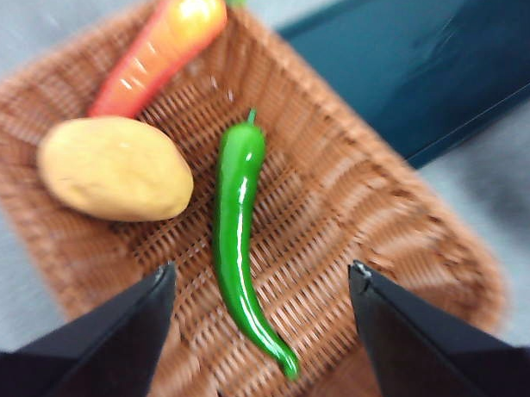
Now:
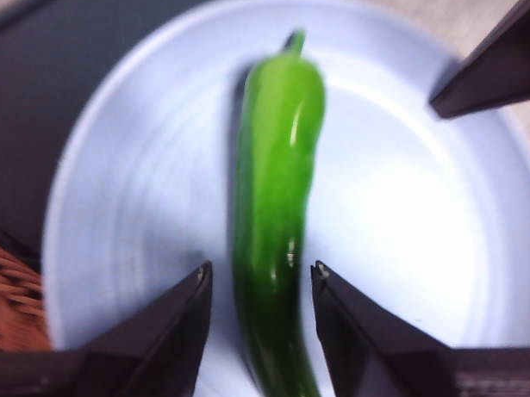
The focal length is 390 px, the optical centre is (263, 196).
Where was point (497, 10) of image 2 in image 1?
out of view
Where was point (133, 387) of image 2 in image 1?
on the gripper
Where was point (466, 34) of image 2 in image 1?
out of view
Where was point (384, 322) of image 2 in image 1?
on the gripper
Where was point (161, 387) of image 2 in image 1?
on the gripper
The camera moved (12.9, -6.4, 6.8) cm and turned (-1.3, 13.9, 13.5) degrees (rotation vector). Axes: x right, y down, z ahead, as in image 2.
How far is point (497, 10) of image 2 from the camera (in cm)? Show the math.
Match in image 1: out of view, so can't triangulate
Depth by eye: about 36.3 cm
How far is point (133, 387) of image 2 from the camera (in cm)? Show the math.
Match in image 1: it moves with the camera, so can't triangulate
Depth by eye: about 7.0 cm
